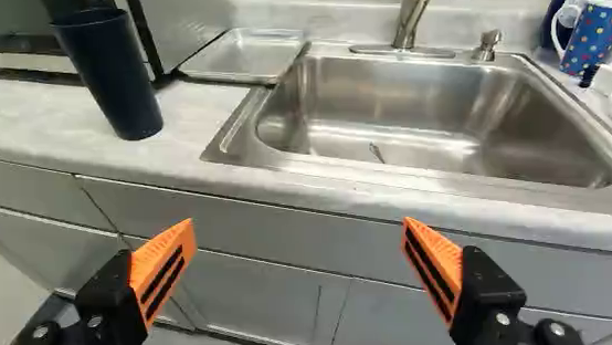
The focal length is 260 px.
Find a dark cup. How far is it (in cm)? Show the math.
Pixel: (95, 38)
Edges: (85, 83), (143, 63)
Apparent size = sqrt((143 - 85)^2 + (83 - 63)^2) = 61 px
Real size: about 7.7 cm
Depth = focal length * real size / apparent size = 260 * 7.7 / 61 = 32.8 cm
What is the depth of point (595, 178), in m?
0.380
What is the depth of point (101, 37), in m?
0.311
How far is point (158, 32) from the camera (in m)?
0.489
